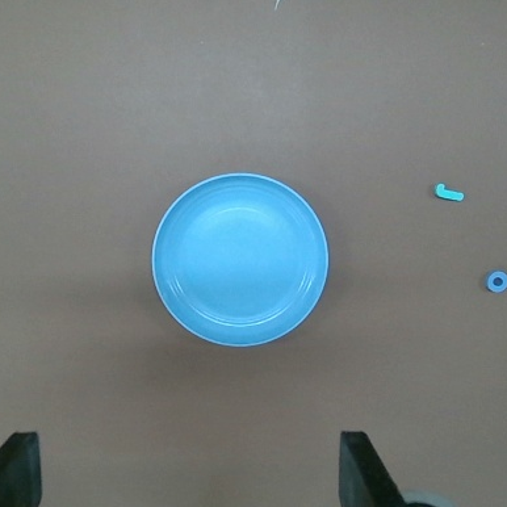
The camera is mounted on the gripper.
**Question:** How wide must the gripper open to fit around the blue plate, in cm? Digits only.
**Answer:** 20

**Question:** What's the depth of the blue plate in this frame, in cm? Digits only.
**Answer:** 59

